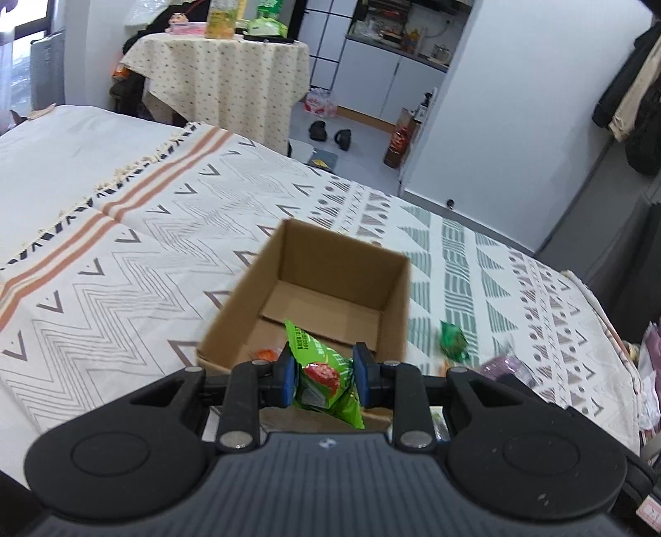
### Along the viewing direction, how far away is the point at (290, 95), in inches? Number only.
32.0

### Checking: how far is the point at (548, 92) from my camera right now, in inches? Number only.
38.6

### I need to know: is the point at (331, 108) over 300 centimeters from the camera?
no

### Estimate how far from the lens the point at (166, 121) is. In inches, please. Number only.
40.8

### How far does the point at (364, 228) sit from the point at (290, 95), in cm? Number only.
56.0

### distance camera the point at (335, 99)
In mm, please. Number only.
2426

